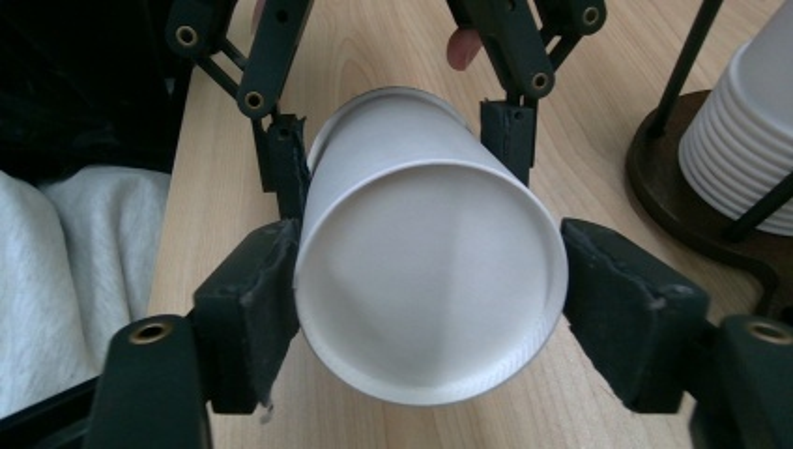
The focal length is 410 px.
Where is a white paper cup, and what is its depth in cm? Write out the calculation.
Pixel: (431, 272)
Edge pixels: (314, 348), (504, 169)
Span in the image = √((504 - 314)² + (348 - 169)²) = 261 px
Real span ≈ 5.1 cm
Distance from the camera = focal length × real span / span in the image = 410 × 5.1 / 261 = 8.0 cm
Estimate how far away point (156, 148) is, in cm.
30.7
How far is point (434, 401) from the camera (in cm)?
8.3
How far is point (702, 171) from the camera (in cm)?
18.0
